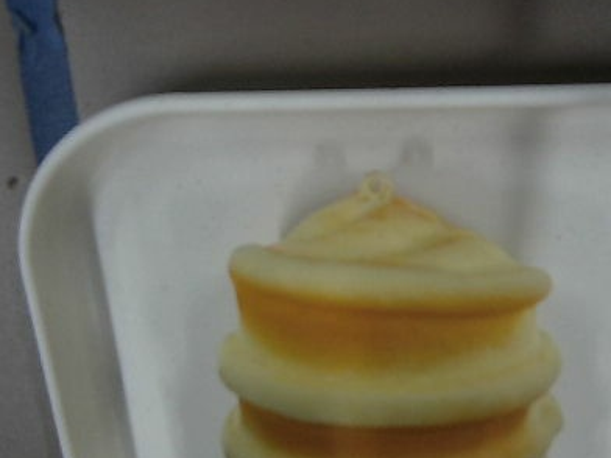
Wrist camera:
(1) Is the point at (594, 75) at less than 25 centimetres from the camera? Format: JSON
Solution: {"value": true}
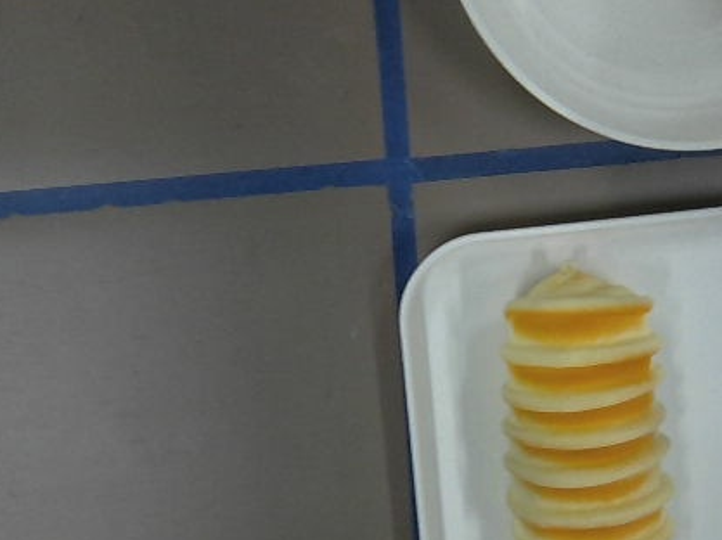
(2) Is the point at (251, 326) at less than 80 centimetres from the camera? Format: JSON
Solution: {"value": true}
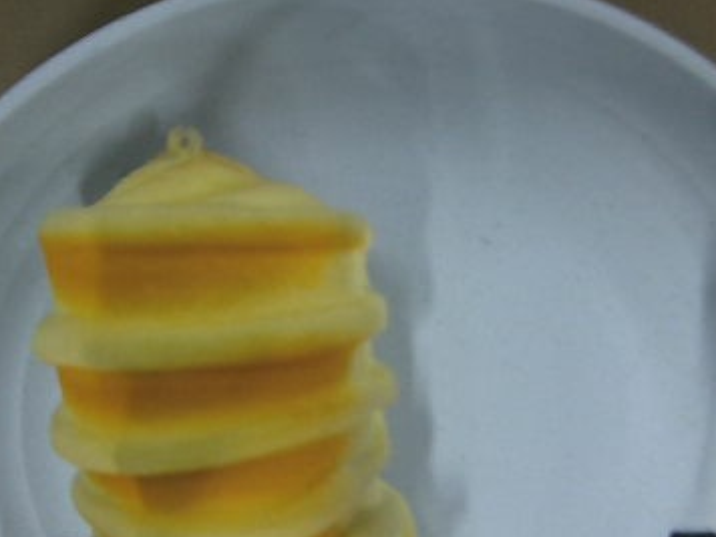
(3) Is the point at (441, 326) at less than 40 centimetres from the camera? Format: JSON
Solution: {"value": true}
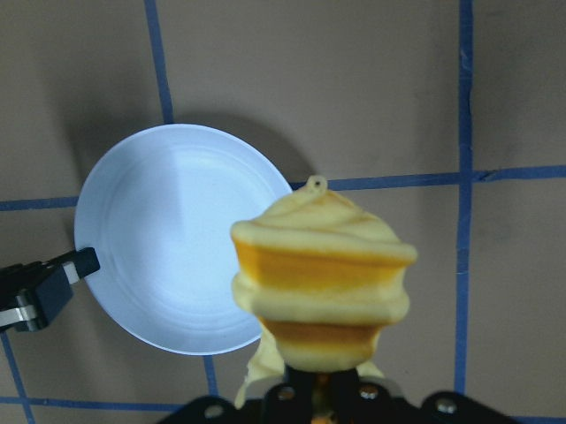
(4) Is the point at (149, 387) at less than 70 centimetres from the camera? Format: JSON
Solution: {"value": true}
